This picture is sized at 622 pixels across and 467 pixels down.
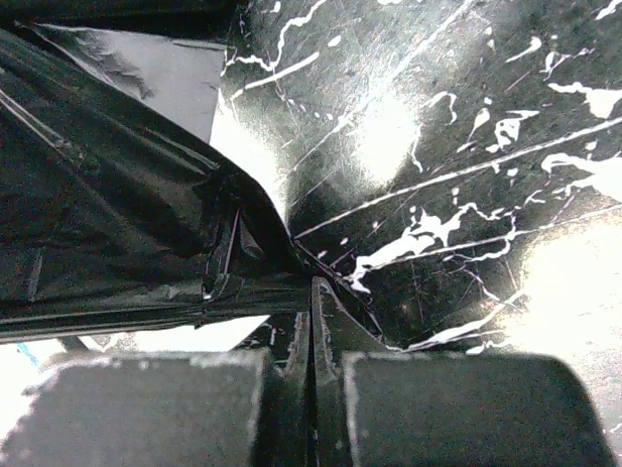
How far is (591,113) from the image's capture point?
0.09 metres

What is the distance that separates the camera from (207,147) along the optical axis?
0.13 metres

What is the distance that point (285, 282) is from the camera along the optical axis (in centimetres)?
13.7

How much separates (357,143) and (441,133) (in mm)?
25

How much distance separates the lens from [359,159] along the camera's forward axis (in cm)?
12.3

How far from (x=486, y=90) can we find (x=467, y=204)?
3.1 cm

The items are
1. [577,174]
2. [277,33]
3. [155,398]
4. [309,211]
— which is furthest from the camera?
[309,211]

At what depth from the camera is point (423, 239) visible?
12.4cm

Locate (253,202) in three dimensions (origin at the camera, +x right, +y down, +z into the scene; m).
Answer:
(-0.020, -0.011, 0.137)

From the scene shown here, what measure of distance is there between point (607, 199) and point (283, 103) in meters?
0.09

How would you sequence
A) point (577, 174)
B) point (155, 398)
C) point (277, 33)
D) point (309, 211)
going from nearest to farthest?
1. point (155, 398)
2. point (577, 174)
3. point (277, 33)
4. point (309, 211)

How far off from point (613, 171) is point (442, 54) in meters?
0.05

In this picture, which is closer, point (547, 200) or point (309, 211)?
point (547, 200)

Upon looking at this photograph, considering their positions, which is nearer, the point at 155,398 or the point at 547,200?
the point at 155,398

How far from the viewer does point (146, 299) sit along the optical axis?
0.12 metres

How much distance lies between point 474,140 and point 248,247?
0.08m

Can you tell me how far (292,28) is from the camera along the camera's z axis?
115 millimetres

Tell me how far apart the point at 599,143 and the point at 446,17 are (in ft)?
0.16

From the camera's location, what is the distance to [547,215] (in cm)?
10.4

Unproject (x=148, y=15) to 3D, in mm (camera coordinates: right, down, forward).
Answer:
(-52, -70, 127)

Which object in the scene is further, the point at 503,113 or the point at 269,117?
the point at 269,117

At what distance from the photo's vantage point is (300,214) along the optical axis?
14.2cm

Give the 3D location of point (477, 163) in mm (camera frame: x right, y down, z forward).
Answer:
(46, -19, 107)
